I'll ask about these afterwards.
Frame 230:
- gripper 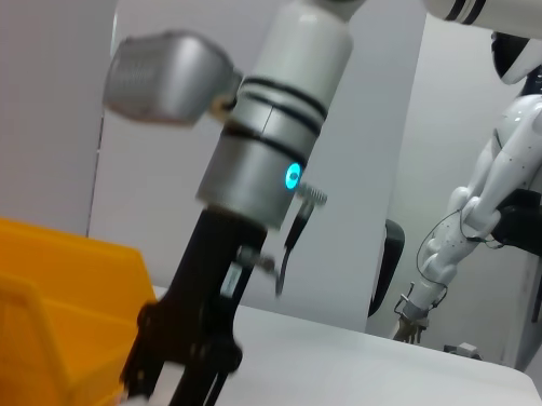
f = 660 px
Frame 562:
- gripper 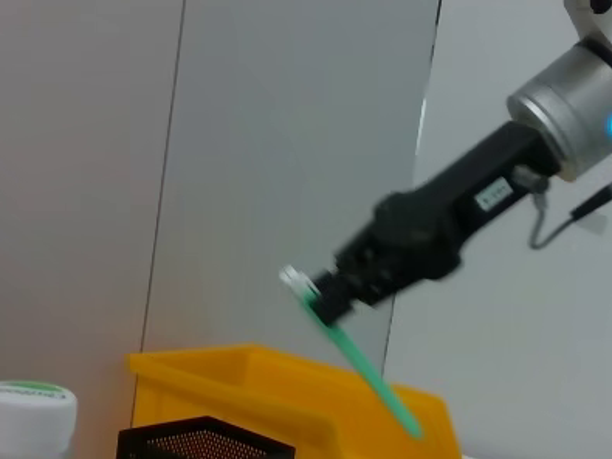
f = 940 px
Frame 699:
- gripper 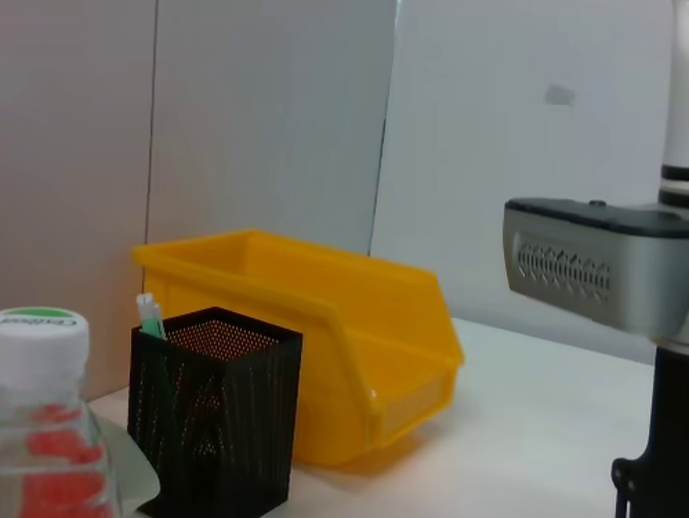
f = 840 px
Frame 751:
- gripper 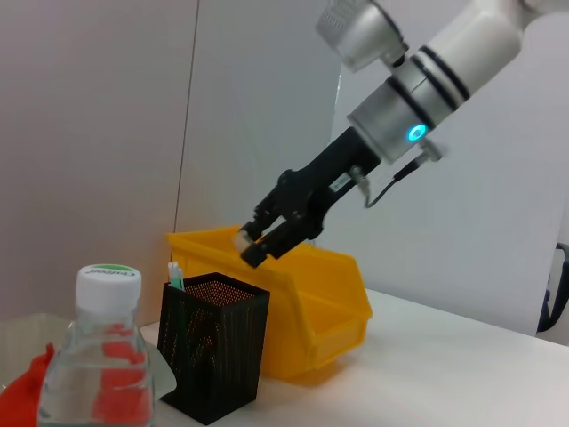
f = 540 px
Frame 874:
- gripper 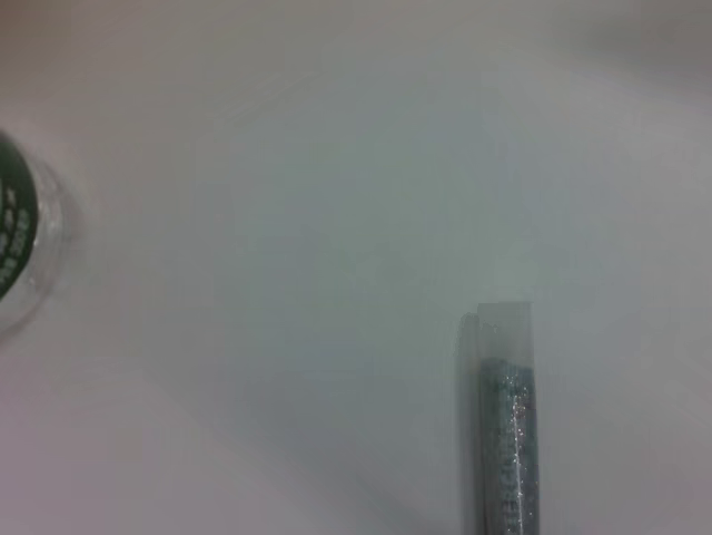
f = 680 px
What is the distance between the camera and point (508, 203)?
Around 20.3 cm.

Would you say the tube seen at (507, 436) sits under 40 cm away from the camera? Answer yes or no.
Yes.

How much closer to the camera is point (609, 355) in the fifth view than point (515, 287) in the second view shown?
80.3 cm.

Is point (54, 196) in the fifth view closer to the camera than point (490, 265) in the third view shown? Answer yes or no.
Yes.

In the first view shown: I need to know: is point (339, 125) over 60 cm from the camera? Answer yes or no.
Yes.

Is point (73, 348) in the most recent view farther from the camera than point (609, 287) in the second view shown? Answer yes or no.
No.

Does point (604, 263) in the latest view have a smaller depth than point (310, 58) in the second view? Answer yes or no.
Yes.

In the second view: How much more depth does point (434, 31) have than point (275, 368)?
Around 27.9 cm.

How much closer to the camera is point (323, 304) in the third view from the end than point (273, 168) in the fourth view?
32.0 cm.

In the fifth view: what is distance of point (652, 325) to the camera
Around 19.8 cm.

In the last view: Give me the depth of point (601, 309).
Around 19.9 cm.

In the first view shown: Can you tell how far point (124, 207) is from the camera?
Around 92.1 cm.

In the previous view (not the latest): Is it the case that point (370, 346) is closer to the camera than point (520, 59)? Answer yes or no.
Yes.

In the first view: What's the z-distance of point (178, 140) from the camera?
Around 90.1 cm.

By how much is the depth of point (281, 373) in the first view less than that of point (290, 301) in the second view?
20.5 cm.

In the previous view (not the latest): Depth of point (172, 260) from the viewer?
Around 64.4 cm.

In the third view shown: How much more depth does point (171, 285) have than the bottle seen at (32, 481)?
Around 34.1 cm.

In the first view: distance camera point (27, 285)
Around 42.9 cm.

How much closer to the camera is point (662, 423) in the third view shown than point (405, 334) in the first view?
178.5 cm.

